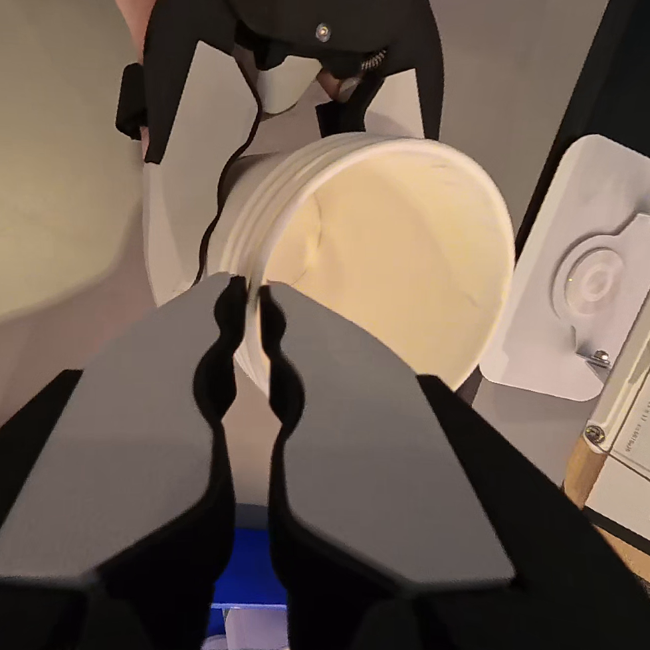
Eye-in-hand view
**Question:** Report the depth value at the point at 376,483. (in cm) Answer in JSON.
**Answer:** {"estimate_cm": 7.6}

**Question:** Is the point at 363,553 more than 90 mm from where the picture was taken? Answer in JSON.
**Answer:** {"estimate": false}

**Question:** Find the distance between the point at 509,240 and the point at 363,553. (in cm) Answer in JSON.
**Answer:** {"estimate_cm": 12.3}

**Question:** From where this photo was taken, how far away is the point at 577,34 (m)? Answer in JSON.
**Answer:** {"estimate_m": 0.447}

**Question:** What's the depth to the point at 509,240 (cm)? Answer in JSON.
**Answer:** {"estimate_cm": 16.7}

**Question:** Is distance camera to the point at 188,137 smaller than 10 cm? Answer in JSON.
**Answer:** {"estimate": false}

